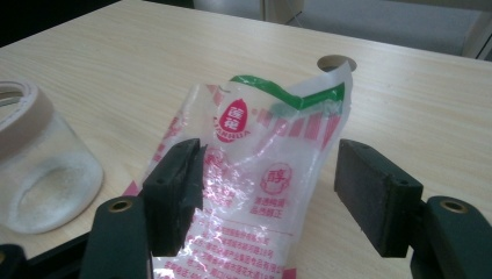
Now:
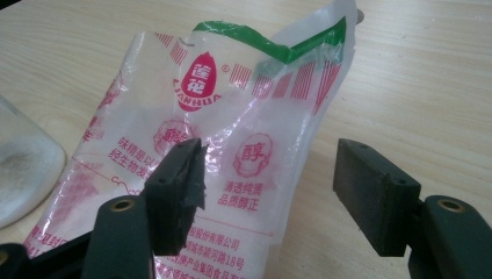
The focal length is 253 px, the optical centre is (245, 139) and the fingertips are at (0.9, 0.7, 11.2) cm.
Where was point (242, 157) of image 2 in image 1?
[267, 179]
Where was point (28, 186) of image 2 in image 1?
[73, 196]
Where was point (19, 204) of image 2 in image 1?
[66, 210]
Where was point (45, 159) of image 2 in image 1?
[88, 174]
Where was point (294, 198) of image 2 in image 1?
[308, 212]
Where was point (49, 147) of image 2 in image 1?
[90, 163]
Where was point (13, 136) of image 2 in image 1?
[55, 152]
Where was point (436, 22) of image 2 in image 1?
[415, 75]
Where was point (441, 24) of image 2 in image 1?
[418, 78]
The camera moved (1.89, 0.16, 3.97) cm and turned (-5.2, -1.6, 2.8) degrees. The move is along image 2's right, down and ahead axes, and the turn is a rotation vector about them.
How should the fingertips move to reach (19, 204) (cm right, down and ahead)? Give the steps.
Same point in image 1: (66, 210)
Lens distortion: small
Corrected for the turn = (66, 210) rotated by (5.2, 1.6, -2.8) degrees = (83, 193)
Disparity in x = 83 - 19 = 64 px
Pixels from centre = 83 - 245 = -162 px
Depth = (focal length * move right - pixels from centre * move ahead) / disparity = (253 * 1.89 - (-162) * 3.97) / 64 = (478.17 - (-643.14)) / 64 = 1121.31 / 64 = 17.5 cm
Right of the camera: about -15.8 cm
Down from the camera: about 4.5 cm
From the fingertips = (right, down, depth) - fingertips = (-15.8, 4.5, 17.5) - (0.9, 0.7, 11.2) = (-16.7, 3.8, 6.3) cm
Would the fingertips close on that exact spot? no
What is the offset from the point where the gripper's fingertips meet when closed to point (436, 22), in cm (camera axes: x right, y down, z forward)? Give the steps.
Same point in image 1: (415, 75)
Lens distortion: small
Corrected for the turn = (415, 75) rotated by (5.2, 1.6, -2.8) degrees = (427, 39)
Disparity in y = 39 - 22 = 17 px
Pixels from centre = 39 - 139 = -100 px
Depth = (focal length * move down - pixels from centre * move ahead) / disparity = (253 * 0.16 - (-100) * 3.97) / 17 = (40.48 - (-397)) / 17 = 437.48 / 17 = 25.7 cm
Right of the camera: about 19.6 cm
Down from the camera: about -12.0 cm
From the fingertips = (right, down, depth) - fingertips = (19.6, -12.0, 25.7) - (0.9, 0.7, 11.2) = (18.7, -12.7, 14.5) cm
Would the fingertips close on that exact spot? no
